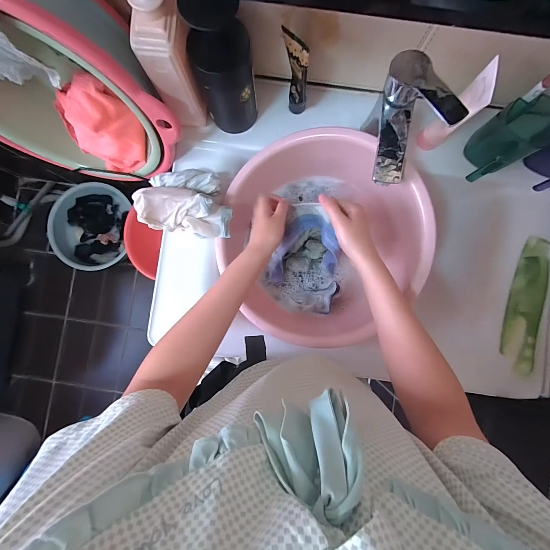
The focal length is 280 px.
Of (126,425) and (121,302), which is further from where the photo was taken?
(121,302)

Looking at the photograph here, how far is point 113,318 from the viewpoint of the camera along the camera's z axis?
1.428m

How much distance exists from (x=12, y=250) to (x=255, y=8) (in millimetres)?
1544

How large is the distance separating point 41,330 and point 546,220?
1.977 m

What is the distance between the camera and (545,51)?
38.7cm

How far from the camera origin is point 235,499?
0.179 m

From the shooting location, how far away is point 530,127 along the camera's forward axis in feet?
1.509

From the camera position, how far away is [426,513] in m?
0.181

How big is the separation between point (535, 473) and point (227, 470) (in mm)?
604

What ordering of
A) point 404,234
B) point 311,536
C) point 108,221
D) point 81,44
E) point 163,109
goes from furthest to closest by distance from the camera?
1. point 108,221
2. point 404,234
3. point 163,109
4. point 81,44
5. point 311,536

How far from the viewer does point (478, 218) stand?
563 mm

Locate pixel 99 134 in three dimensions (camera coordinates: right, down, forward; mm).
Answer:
(-318, -256, 513)

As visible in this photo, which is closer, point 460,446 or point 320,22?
point 460,446

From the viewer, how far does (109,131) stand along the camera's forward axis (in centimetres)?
50.8

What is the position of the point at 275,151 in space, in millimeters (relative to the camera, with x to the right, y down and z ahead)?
(1, -209, 479)

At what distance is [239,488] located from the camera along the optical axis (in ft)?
0.606

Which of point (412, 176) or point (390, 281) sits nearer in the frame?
point (390, 281)

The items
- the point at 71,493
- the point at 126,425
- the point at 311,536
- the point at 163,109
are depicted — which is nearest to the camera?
the point at 311,536

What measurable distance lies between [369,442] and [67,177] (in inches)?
67.90

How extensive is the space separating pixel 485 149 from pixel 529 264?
0.715 ft

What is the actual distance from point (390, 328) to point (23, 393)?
191.8 centimetres

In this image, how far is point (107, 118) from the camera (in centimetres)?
51.3

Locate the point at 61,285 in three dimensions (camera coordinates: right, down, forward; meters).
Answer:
(-1.032, 0.050, 1.368)
